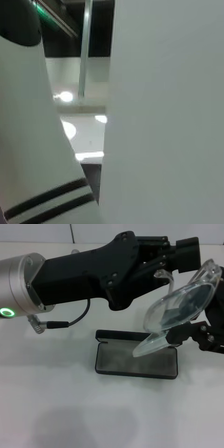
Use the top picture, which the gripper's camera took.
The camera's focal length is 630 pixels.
Operator: hey which is further back, point 152,155 or point 4,159
Robot: point 152,155
Operator: Find the real distance, not the image one, between point 187,13 and point 99,108. [cm] Digits only.
Robot: 232.6
Operator: How far is point 60,221 from me, looking through this camera in cm? Digits only.
Robot: 49.4
Operator: Is point 99,108 nearer the camera than point 187,13 is?
Robot: No.
